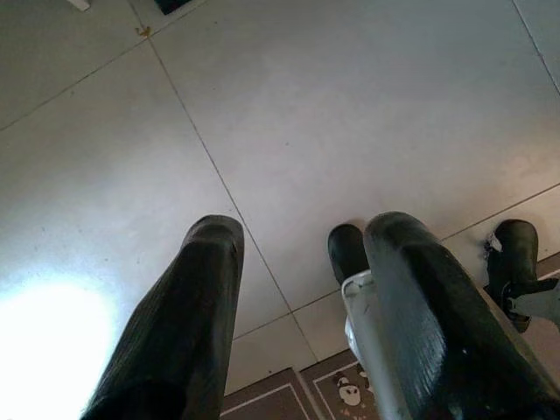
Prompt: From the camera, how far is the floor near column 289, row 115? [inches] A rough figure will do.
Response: roughly 25 inches

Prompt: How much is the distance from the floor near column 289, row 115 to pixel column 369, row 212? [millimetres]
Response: roughly 228 millimetres

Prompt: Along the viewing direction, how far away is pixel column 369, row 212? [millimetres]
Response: roughly 638 millimetres

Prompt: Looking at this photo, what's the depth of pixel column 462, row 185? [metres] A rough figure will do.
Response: roughly 0.62 metres

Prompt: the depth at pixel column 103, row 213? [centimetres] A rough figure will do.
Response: roughly 70 centimetres

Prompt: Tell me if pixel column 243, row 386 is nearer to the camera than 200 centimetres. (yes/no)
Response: yes

